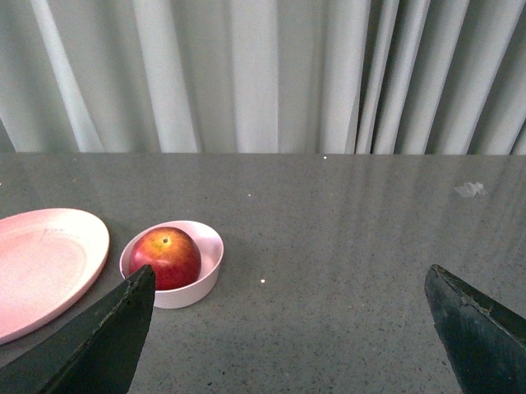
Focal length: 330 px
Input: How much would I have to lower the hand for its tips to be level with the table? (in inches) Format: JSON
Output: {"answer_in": 9.2}
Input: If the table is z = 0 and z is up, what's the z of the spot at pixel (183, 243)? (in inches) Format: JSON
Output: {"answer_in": 2.6}
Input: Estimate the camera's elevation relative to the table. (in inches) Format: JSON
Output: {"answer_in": 12.1}
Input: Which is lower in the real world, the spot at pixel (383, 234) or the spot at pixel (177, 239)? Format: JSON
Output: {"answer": "spot at pixel (383, 234)"}
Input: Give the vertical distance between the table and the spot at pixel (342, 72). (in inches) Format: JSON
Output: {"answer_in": 6.9}
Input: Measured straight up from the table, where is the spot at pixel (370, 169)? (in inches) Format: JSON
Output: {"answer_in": 0.0}
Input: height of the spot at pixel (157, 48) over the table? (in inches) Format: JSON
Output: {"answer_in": 8.4}
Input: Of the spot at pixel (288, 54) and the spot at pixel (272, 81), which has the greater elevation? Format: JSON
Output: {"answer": "spot at pixel (288, 54)"}
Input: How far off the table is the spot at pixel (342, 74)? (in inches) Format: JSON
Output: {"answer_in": 6.7}
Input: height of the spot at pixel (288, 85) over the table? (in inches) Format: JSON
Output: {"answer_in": 5.9}
